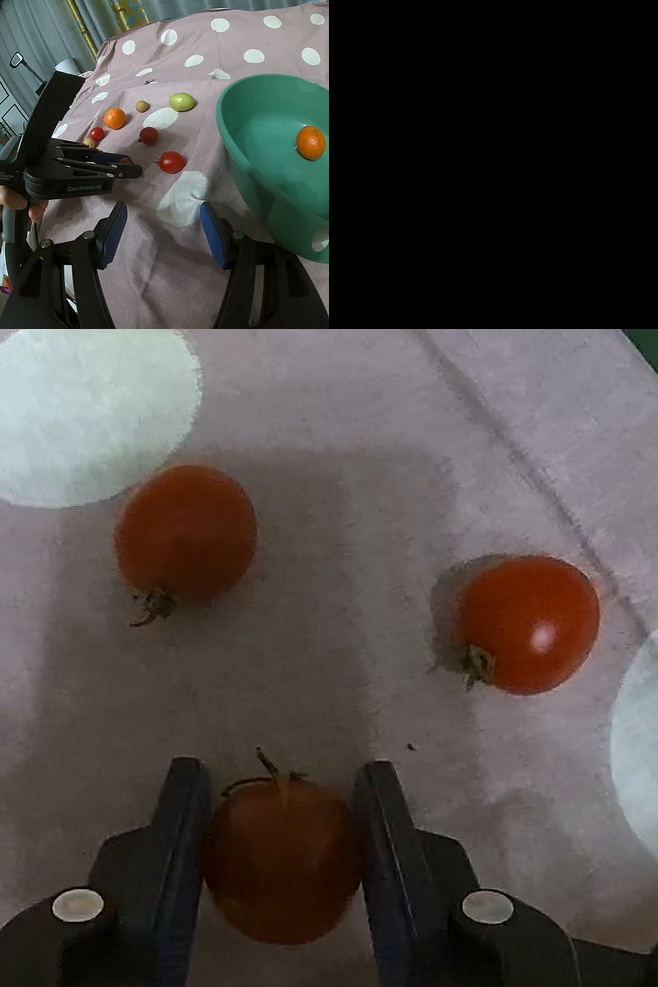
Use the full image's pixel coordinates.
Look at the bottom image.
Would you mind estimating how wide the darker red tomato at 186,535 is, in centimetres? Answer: 2.9cm
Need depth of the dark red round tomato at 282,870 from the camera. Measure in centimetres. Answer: 10.2cm
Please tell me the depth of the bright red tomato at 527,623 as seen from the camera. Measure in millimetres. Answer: 121mm
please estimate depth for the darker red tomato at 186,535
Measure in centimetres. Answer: 12.6cm
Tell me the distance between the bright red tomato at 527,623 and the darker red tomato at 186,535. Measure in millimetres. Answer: 67mm
